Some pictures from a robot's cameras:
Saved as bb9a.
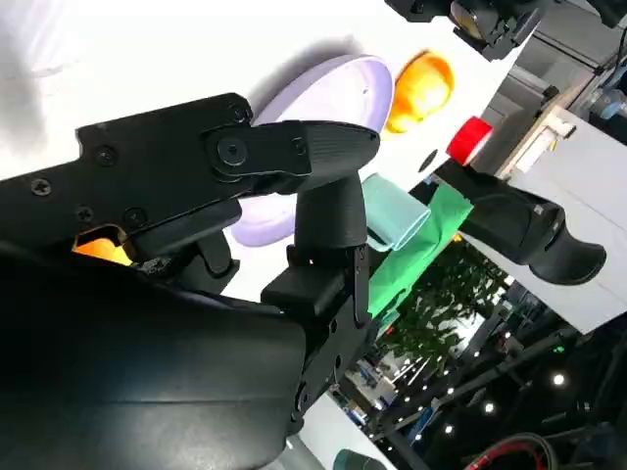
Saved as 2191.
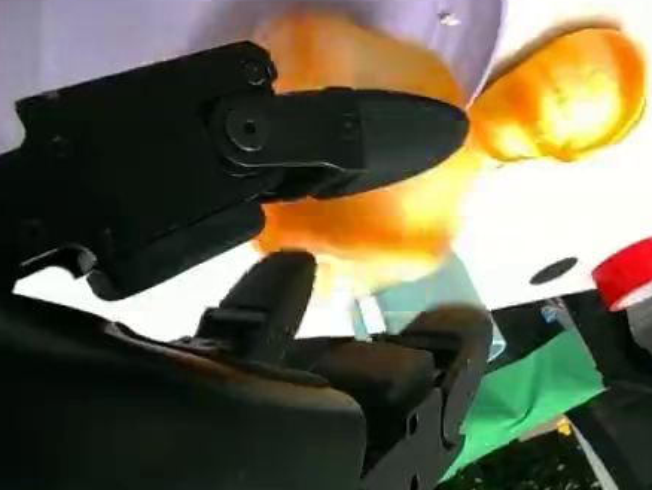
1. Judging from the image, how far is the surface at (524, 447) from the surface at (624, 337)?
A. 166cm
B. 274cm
B
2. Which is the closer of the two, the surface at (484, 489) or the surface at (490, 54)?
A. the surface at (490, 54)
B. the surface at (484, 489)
A
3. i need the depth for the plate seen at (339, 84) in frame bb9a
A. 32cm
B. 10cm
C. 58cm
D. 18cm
A
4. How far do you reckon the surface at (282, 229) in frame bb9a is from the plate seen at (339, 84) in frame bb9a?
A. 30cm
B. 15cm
B
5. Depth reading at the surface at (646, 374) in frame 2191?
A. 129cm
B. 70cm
A
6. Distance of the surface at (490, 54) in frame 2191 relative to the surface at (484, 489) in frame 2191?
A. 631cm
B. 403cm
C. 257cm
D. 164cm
B
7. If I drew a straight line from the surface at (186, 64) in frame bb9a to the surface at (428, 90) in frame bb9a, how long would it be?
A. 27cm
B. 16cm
A
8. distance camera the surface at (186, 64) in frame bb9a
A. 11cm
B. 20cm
B
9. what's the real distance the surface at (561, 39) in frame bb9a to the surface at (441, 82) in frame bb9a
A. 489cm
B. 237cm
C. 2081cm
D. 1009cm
B
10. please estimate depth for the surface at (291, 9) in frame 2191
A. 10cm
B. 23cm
B
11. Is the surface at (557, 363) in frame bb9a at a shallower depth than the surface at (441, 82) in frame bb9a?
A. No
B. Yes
A
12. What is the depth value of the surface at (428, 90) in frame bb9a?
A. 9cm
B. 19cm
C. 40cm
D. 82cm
C
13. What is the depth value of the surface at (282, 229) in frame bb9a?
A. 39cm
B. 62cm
A
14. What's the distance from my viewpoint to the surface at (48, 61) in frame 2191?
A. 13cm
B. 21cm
B
